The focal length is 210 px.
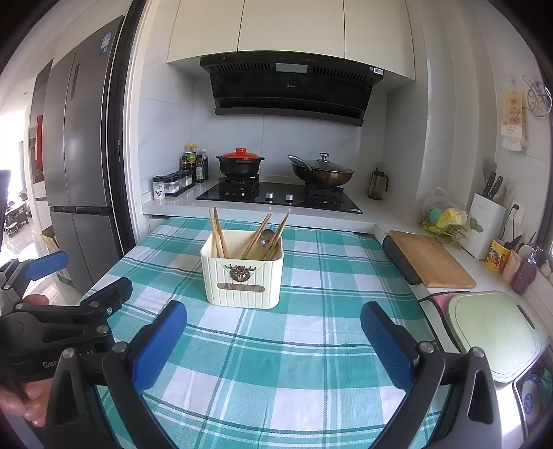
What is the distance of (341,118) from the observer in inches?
41.09

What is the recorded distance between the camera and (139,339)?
0.075 meters

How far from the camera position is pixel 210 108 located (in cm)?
114.8

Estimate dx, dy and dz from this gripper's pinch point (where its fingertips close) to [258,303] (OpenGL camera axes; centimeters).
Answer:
(-3.1, -9.9, -30.5)

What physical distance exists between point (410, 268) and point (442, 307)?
0.567 feet

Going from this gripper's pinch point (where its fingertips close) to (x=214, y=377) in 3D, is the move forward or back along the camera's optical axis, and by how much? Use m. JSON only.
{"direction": "forward", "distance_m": 0.155}

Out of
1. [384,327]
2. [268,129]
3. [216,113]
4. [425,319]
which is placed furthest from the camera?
[268,129]

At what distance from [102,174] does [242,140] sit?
0.856 metres

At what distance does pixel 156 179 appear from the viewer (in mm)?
849

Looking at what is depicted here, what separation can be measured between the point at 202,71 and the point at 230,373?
1.447m

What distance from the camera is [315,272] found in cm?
57.6

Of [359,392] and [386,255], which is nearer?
[359,392]

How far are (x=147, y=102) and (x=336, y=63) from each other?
2.909 ft

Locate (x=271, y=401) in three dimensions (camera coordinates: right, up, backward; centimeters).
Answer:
(-0.2, -24.9, -25.6)

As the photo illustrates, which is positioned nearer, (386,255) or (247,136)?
(386,255)

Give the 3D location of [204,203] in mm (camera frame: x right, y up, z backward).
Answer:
(-296, 154, -883)

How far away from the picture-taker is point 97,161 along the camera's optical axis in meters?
0.699

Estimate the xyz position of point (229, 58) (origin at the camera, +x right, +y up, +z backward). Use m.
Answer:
(-0.204, 0.849, -0.715)

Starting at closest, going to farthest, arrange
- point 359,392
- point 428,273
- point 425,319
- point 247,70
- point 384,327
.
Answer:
point 384,327 < point 359,392 < point 425,319 < point 428,273 < point 247,70

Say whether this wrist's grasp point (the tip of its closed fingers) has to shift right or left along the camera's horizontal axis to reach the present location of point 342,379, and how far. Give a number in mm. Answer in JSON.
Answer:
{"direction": "right", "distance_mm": 117}

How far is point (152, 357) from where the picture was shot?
73 millimetres

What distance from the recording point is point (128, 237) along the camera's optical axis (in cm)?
84.8

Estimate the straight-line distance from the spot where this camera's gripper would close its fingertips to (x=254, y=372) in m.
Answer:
0.257

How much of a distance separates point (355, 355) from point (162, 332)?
36.7 centimetres

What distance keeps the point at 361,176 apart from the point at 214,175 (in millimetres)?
976

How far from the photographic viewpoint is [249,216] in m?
0.832

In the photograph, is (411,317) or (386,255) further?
(386,255)
